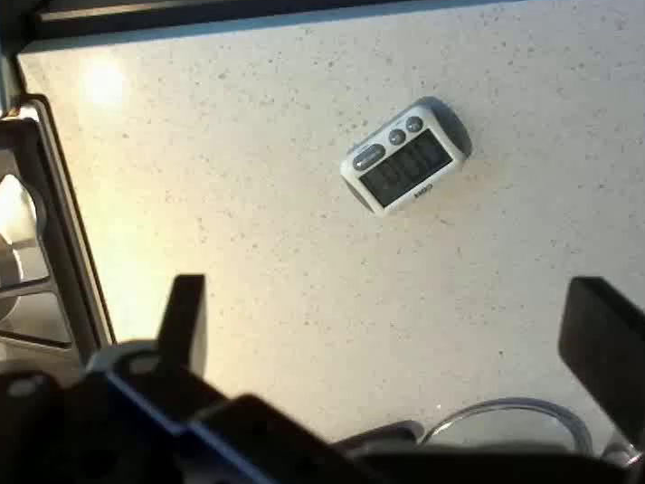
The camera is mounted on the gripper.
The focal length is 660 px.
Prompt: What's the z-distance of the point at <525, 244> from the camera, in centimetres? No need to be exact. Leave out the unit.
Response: 56

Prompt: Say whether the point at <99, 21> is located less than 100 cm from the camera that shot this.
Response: yes

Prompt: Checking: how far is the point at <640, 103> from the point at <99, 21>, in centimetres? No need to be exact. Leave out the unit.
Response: 40

